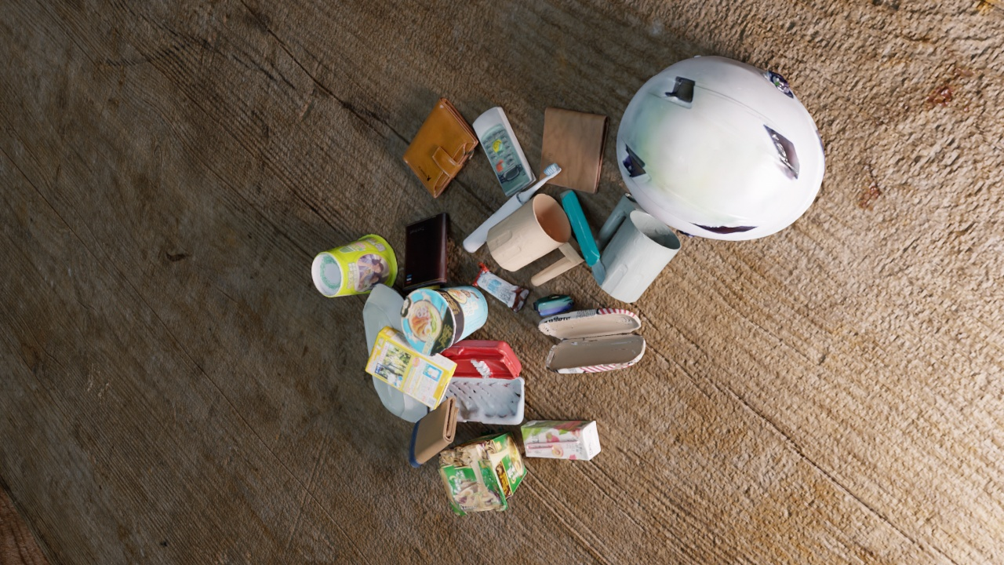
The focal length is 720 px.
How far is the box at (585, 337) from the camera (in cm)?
106.8
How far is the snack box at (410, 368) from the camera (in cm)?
120.1
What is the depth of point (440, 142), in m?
1.172
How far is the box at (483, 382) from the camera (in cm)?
122.4
